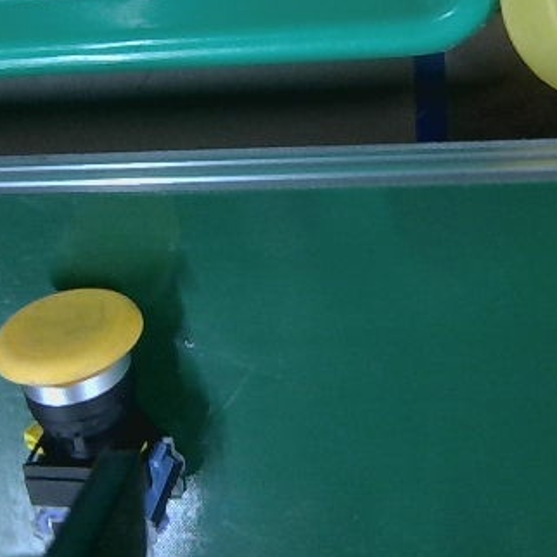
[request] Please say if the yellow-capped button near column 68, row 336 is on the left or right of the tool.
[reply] left
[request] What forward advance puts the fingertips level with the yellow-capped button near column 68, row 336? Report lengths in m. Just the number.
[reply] 0.052
